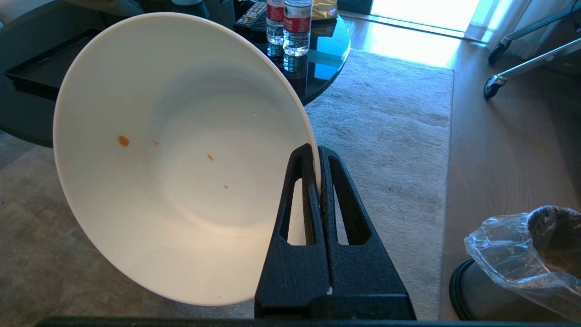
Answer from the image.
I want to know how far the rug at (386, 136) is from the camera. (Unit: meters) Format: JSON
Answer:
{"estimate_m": 1.17}
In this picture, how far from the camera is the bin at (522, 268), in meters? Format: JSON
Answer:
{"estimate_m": 0.53}
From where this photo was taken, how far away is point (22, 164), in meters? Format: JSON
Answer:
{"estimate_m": 1.04}
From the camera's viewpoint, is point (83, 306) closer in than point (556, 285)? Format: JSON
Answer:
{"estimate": false}
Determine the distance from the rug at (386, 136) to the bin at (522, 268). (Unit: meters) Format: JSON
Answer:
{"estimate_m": 0.71}
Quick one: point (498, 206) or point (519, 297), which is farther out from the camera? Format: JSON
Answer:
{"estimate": "point (498, 206)"}
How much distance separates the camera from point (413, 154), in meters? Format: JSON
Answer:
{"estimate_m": 1.11}
